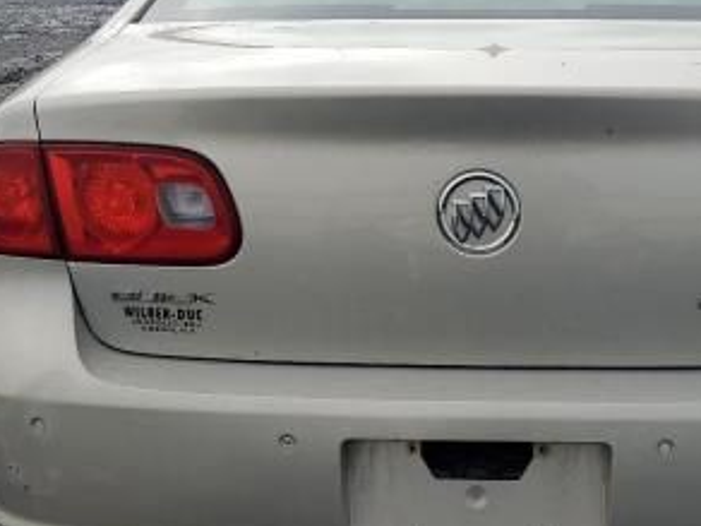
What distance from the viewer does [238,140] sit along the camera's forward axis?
191 centimetres

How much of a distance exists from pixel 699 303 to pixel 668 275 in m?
0.07

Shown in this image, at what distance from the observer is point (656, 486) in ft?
5.98

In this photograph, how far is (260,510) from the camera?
1.94 meters

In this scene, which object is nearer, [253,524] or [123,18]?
[253,524]

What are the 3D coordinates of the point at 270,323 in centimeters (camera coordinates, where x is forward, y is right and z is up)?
(192, -12, -9)

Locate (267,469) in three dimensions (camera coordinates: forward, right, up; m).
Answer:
(1.91, -0.13, -0.32)

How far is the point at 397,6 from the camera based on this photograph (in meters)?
2.45

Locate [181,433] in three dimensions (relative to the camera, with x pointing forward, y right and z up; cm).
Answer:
(193, -26, -26)

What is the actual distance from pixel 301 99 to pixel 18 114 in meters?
0.48

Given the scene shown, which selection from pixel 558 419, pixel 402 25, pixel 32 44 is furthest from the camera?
pixel 32 44

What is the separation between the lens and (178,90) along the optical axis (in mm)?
1956

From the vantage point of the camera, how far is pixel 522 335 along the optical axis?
1.86 metres

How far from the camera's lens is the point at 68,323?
202cm

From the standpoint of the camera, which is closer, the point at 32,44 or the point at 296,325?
the point at 296,325

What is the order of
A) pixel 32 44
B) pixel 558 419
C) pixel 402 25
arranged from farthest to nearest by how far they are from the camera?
pixel 32 44, pixel 402 25, pixel 558 419

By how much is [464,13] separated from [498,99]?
58 centimetres

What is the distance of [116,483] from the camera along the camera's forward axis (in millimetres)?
1987

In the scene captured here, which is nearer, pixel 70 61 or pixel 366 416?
pixel 366 416

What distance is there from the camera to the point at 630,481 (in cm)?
183

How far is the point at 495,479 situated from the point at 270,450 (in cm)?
35

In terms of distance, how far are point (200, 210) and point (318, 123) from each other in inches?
8.9

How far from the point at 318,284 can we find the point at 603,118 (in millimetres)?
500
